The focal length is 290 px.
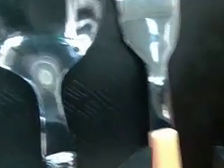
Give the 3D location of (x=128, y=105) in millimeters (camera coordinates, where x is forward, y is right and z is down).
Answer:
(115, 7, 9)

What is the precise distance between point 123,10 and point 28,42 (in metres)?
0.03

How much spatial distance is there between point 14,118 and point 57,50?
2.9 centimetres

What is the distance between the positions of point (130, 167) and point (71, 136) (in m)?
0.03

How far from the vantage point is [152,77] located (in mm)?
109

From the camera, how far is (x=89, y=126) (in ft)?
0.37

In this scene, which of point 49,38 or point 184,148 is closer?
point 49,38

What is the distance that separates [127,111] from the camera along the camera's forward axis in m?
0.12

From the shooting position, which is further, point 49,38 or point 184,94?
point 184,94

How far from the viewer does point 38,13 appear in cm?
9.6

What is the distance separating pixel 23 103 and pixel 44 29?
0.089 ft

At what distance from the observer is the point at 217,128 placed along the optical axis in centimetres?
12.7

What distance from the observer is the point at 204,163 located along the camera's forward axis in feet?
0.42

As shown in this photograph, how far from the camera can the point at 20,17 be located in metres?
0.10

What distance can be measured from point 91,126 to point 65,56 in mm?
29

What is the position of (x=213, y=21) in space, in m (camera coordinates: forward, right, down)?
(0.117, 0.042, -0.026)

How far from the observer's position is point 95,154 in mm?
116

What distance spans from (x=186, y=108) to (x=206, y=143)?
21 mm

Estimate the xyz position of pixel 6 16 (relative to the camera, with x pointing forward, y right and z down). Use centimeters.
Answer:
(9.5, -3.1, -2.0)

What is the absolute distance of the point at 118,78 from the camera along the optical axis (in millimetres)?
112
